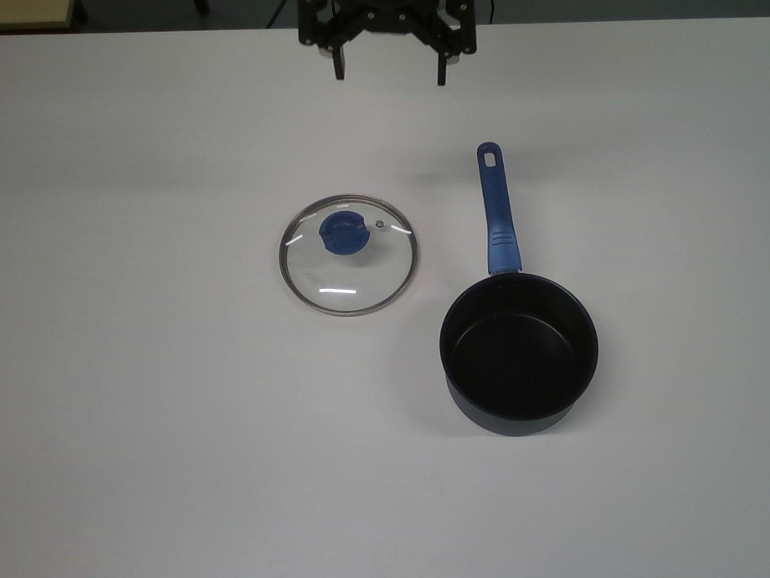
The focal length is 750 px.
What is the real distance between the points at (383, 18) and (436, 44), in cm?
5.1
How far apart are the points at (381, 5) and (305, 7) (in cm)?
7.5
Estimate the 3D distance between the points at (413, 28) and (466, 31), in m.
0.045
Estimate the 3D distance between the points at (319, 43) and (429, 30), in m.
0.098
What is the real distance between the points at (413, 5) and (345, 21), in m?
0.065
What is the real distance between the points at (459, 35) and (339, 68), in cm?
11.9
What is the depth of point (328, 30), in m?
0.647
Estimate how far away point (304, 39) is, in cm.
63.9
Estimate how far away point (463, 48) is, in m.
0.647
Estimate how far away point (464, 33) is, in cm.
63.2
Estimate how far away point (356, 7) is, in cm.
60.9
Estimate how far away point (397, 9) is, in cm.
60.7
